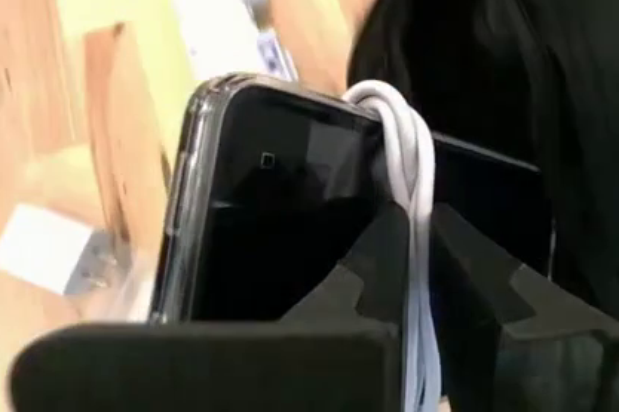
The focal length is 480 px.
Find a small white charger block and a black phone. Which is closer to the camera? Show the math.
Small white charger block: at (54, 251), depth ≈ 25.9 cm
Black phone: at (278, 197), depth ≈ 10.2 cm
Compare the depths: 10.2 < 25.9
Closer: black phone
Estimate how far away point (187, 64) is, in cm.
30.3
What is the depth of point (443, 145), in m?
0.137
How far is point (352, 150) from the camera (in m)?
0.112
